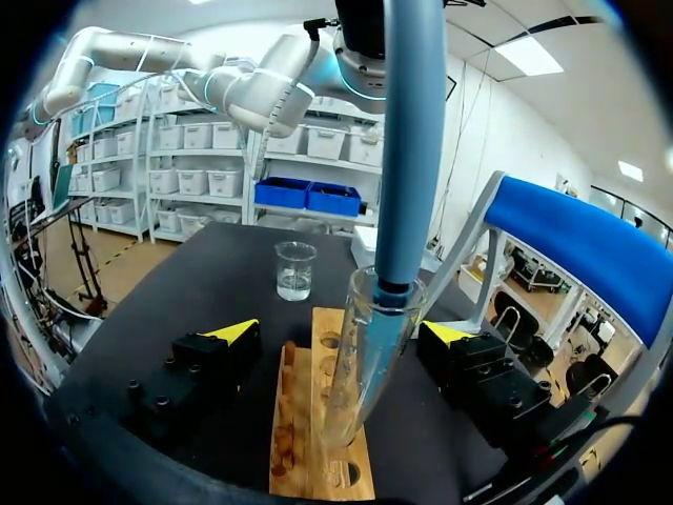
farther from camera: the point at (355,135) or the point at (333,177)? point at (333,177)
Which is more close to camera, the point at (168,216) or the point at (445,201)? point at (168,216)
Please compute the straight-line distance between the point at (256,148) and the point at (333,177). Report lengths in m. 0.88
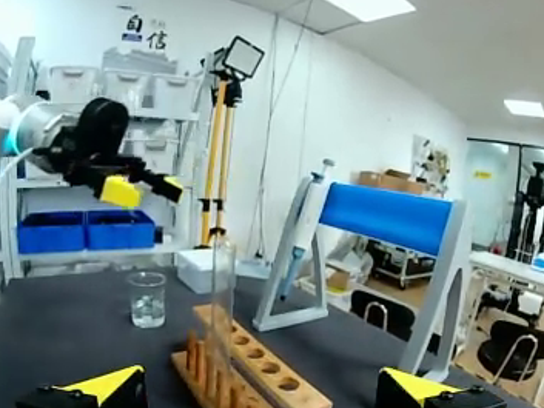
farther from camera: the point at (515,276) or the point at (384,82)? point at (384,82)
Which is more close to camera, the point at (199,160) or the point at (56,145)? point at (56,145)
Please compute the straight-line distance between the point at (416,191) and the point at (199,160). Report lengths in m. 2.95
